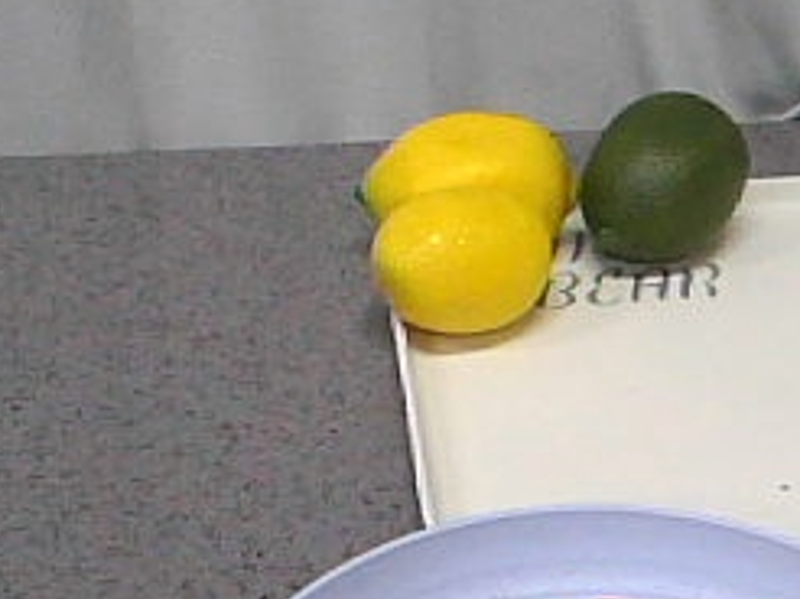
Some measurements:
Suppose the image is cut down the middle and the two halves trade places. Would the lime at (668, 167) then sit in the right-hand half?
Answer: no
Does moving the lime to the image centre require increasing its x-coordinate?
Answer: no
